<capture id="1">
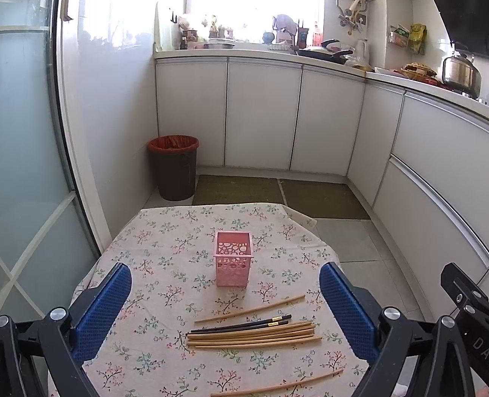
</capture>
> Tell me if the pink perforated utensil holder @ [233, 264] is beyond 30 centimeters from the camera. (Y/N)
Y
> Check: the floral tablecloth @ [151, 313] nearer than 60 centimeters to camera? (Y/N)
Y
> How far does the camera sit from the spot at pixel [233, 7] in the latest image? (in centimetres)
136.3
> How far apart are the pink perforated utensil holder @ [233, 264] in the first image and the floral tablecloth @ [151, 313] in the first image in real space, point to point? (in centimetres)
19.7
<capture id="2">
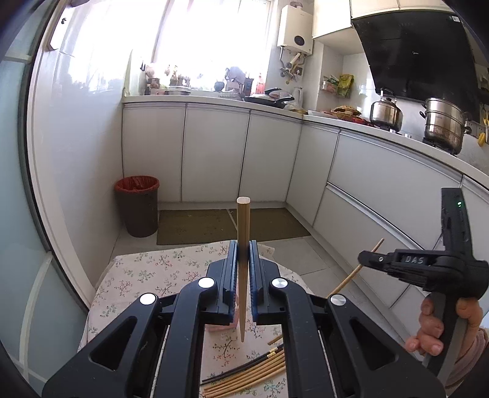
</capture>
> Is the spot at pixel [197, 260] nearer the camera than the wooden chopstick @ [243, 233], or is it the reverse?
wooden chopstick @ [243, 233]
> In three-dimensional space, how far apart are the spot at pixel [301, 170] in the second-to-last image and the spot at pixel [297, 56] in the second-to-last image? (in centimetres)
70.3
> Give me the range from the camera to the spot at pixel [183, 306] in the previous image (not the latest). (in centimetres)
42.5
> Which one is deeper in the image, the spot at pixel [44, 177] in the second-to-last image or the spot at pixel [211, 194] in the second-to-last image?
spot at pixel [211, 194] in the second-to-last image
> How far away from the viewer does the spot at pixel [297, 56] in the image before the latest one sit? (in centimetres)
104.9
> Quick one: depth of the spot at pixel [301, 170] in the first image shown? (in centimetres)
144.1
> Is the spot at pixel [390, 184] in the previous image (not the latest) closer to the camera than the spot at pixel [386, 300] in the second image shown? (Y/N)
N
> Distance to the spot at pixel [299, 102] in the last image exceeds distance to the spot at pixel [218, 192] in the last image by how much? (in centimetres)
23.7
